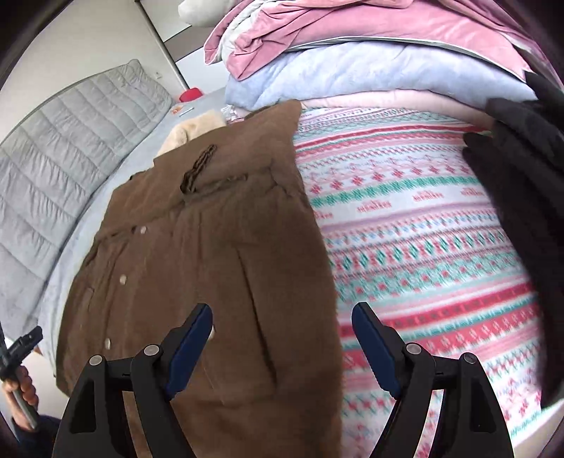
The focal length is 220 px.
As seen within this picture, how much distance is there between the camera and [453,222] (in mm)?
193

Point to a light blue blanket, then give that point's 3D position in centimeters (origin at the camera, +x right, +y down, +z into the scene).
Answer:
(352, 80), at (13.5, -31.9, 32.1)

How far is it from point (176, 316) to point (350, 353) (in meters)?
0.174

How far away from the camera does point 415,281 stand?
0.588 feet

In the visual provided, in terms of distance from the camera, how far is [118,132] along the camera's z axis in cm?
76.3

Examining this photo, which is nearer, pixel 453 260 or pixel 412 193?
pixel 453 260

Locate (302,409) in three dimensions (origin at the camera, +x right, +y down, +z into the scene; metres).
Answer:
(0.015, 0.123, 0.131)

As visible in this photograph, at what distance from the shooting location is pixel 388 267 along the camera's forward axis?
0.197 m

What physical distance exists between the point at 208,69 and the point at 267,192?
6.901ft

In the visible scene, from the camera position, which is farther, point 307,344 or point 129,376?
point 307,344

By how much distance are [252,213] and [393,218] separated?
166 millimetres

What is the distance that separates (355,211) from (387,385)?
0.689 ft

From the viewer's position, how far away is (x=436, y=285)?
168 mm

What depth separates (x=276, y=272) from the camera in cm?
20.7

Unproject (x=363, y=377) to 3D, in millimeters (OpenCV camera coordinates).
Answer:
(67, 110, 150)

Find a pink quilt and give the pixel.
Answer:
(352, 24)

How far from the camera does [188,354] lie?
7.6 centimetres

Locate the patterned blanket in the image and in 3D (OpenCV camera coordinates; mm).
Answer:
(423, 229), at (153, -18, 203)

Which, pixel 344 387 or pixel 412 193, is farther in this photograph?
pixel 412 193

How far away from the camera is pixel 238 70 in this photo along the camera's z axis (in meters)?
0.363
